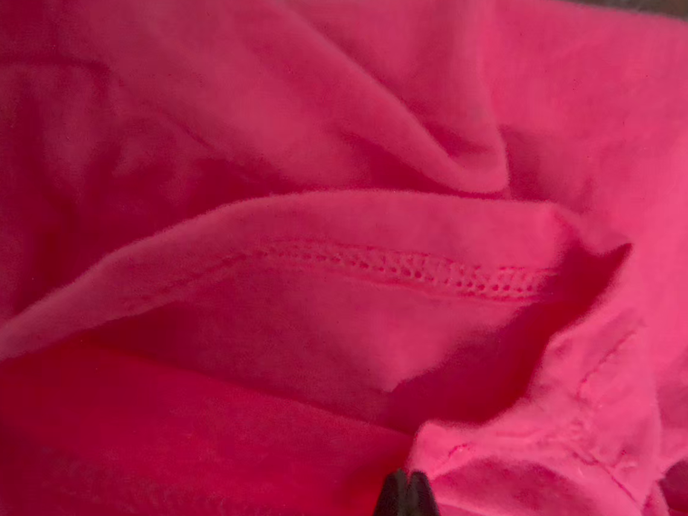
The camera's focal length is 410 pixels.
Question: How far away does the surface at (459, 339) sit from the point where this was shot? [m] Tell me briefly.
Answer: That's 0.094 metres.

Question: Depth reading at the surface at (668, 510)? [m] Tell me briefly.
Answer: That's 0.101 metres.

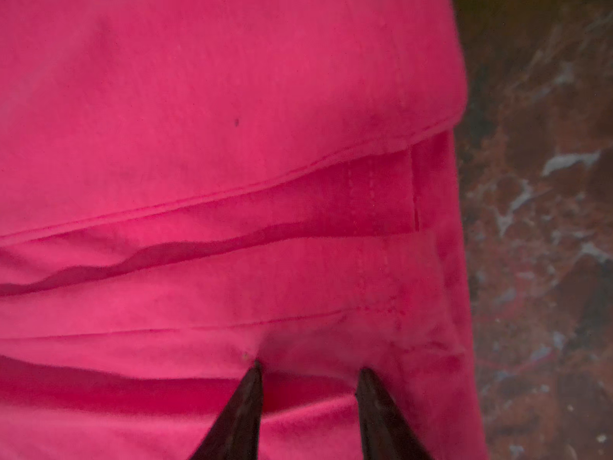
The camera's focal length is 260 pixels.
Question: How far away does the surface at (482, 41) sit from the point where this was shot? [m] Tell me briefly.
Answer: That's 0.075 metres.

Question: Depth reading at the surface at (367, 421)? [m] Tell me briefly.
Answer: That's 0.079 metres.

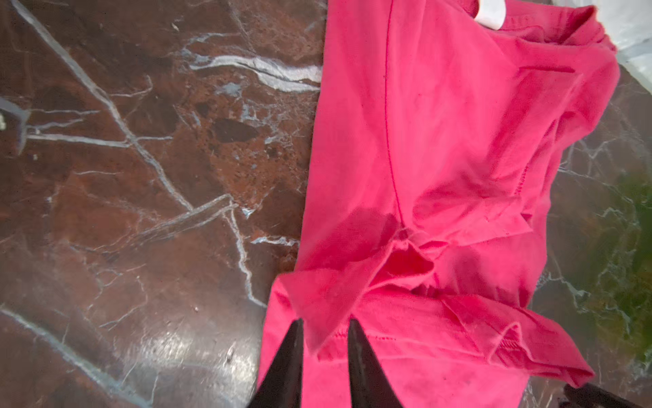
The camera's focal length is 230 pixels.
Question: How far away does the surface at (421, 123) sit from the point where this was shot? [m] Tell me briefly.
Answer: That's 0.180 metres.

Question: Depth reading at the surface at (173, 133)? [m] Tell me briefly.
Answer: That's 0.145 metres.

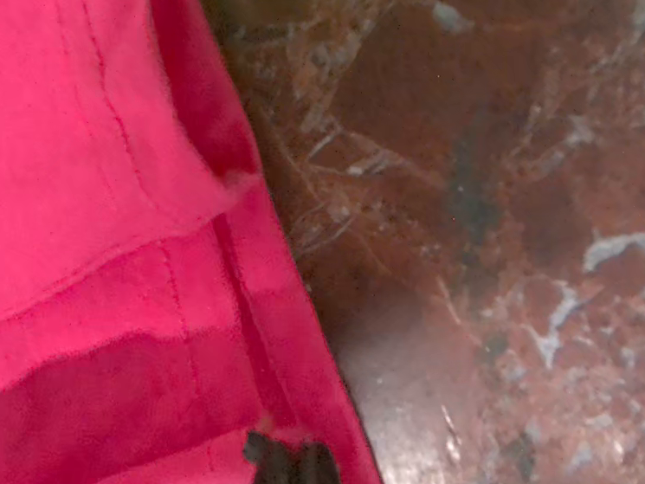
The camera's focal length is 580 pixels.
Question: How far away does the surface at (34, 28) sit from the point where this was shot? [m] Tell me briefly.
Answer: That's 0.104 metres.

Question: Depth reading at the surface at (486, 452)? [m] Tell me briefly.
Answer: That's 0.134 metres.

